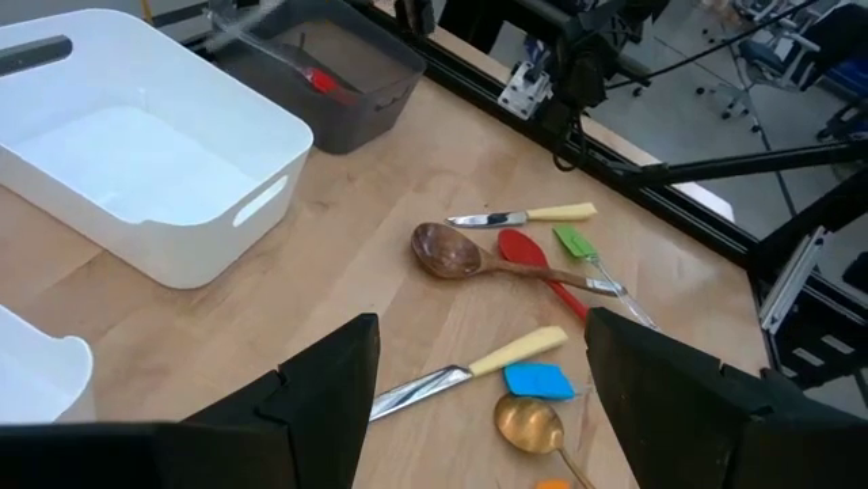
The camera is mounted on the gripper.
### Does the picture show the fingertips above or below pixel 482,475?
Above.

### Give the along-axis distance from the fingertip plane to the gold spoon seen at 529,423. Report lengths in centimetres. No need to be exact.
About 17cm.

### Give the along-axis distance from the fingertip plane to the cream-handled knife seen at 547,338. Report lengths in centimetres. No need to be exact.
About 24cm.

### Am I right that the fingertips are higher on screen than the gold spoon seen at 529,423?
Yes.

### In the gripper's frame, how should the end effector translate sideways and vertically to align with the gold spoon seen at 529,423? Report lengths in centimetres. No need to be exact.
Right 6cm, down 18cm.

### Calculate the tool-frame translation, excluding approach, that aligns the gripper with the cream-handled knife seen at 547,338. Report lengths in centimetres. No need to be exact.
Right 9cm, down 15cm.

